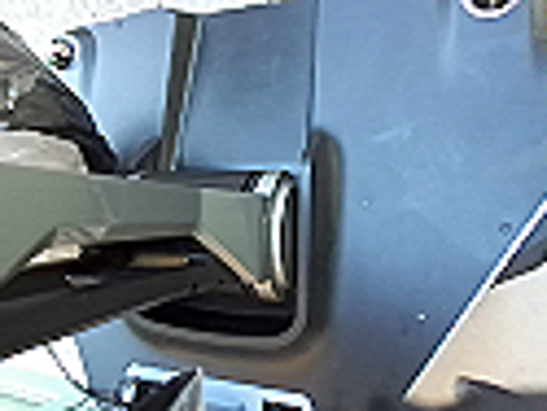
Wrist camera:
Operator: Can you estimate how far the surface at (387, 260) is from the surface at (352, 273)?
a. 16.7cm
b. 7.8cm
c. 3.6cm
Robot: c
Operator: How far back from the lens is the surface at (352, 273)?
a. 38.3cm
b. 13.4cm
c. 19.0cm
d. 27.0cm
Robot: a
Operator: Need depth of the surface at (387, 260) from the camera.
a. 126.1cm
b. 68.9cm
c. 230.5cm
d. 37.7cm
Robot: d
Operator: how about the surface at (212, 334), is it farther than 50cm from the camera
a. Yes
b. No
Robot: b
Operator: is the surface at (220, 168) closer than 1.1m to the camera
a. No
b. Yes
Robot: b
